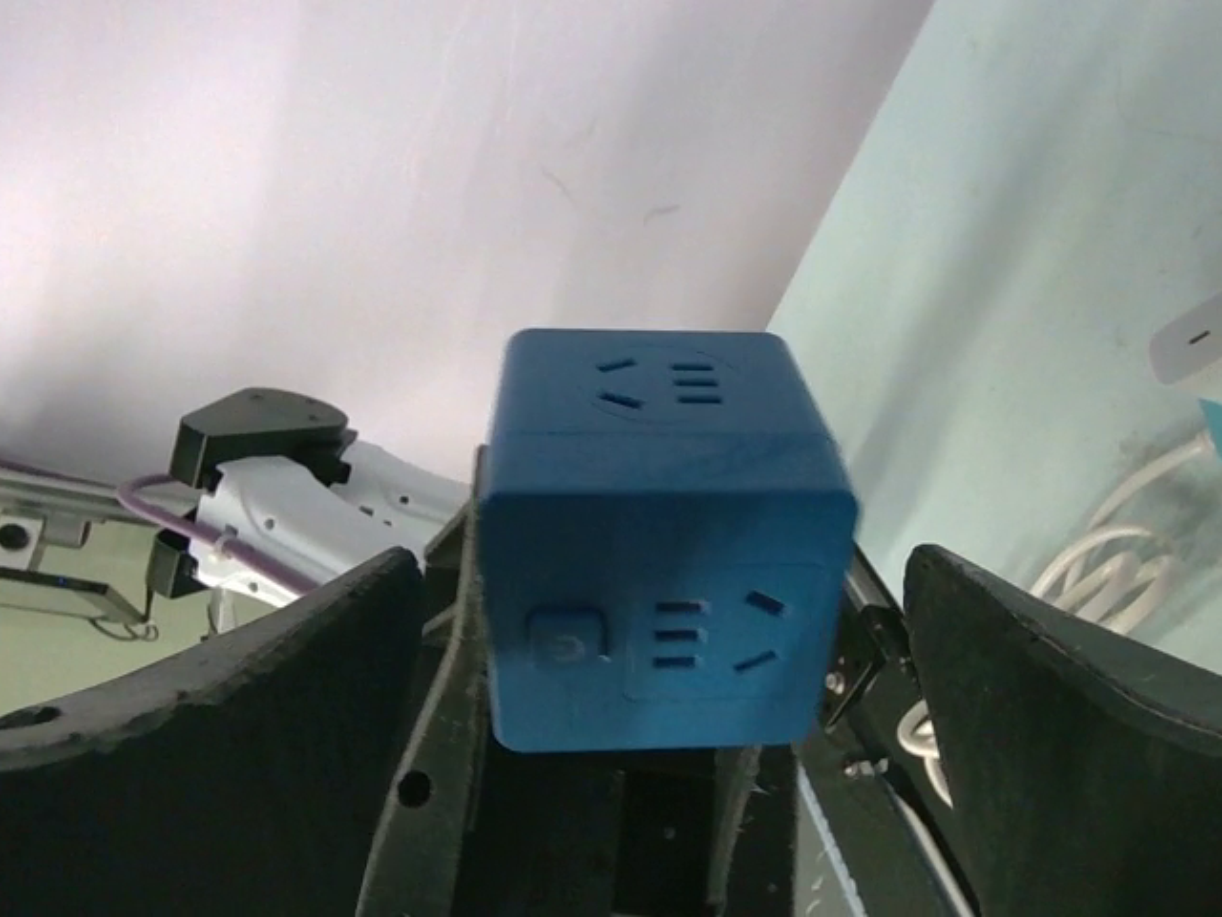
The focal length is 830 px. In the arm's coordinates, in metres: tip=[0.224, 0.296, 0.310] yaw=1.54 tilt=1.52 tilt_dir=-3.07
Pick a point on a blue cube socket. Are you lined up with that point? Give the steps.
Blue cube socket: at (667, 501)
Where the gripper would land if lowered vertically: right of the picture
Offset right in the picture ≈ 0.026 m, after correcting for the viewing angle (in raw pixels, the point is left of the landing spot)
Offset up in the picture ≈ -0.005 m
Picture right, in the arm's axes = (cos(yaw), sin(yaw)) = (cos(1.54), sin(1.54)) = (0.031, 1.000)
Picture up, in the arm's axes = (-sin(yaw), cos(yaw)) = (-1.000, 0.031)
Move = offset right · picture right + offset up · picture up = 0.026 · (0.031, 1.000) + (-0.005) · (-1.000, 0.031) = (0.006, 0.026) m
New position = tip + move = (0.224, 0.296) + (0.006, 0.026) = (0.230, 0.322) m
Distance to move = √(0.006² + 0.026²) = 0.027 m
Lined up (within 0.02 m)? 0.027 ≥ 0.02, so no
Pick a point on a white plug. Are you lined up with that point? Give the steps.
White plug: at (1213, 358)
Where the gripper would land if lowered vertically: right of the picture
Offset right in the picture ≈ 0.007 m, after correcting for the viewing angle (in raw pixels, the point is left of the landing spot)
Offset up in the picture ≈ 0.129 m
Picture right, in the arm's axes = (cos(yaw), sin(yaw)) = (cos(1.54), sin(1.54)) = (0.031, 1.000)
Picture up, in the arm's axes = (-sin(yaw), cos(yaw)) = (-1.000, 0.031)
Move = offset right · picture right + offset up · picture up = 0.007 · (0.031, 1.000) + 0.129 · (-1.000, 0.031) = (-0.129, 0.011) m
New position = tip + move = (0.224, 0.296) + (-0.129, 0.011) = (0.095, 0.307) m
Distance to move = √((-0.129)² + 0.011²) = 0.129 m
Lined up (within 0.02 m)? 0.129 ≥ 0.02, so no
